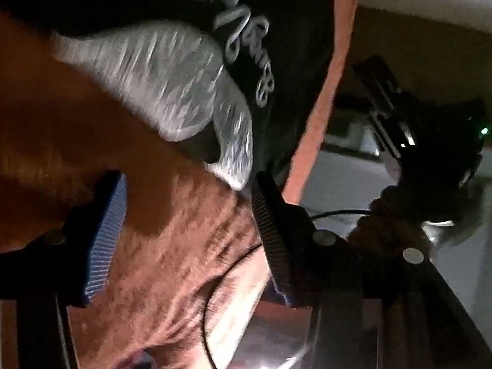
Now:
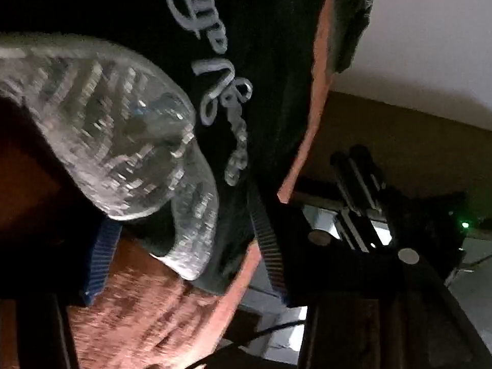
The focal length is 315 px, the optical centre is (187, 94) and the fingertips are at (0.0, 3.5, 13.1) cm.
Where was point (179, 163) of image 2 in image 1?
[215, 91]
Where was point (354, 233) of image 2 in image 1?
[384, 134]
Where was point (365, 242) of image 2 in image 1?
[395, 143]
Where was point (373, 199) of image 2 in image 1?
[393, 103]
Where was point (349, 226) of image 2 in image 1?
[379, 127]
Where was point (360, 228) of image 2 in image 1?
[389, 130]
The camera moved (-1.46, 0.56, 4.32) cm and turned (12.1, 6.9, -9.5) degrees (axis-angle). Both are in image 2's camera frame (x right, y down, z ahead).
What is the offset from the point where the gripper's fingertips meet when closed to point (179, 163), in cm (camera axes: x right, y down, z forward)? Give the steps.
Match in image 1: (215, 91)
Lens distortion: small
With the camera's turn undone = (215, 91) rotated by (-12.1, -6.9, 9.5) degrees = (172, 160)
Parallax in x = 172 - 179 = -7 px, too small to triangulate
Estimated depth ≈ 13.1 cm
Right of the camera = (x - centre x) · depth / focal length = (179 - 187) · 13.1 / 315 = -0.3 cm
Down from the camera = (y - centre y) · depth / focal length = (163 - 94) · 13.1 / 315 = 2.9 cm
From the fingertips = (right, down, depth) - fingertips = (-0.3, 2.9, 13.1) - (0.0, 3.5, 13.1) = (-0.3, -0.6, 0.0) cm
Between the fingers? yes
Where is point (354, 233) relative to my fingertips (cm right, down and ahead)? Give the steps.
Match in image 1: (384, 134)
Lens distortion: too large to triangulate
Estimated depth ≈ 26.3 cm
Right of the camera ≈ 16.9 cm
Down from the camera ≈ 14.0 cm
From the fingertips = (right, down, depth) - fingertips = (16.9, 14.0, 26.3) - (0.0, 3.5, 13.1) = (16.9, 10.5, 13.2) cm
Between the fingers? no
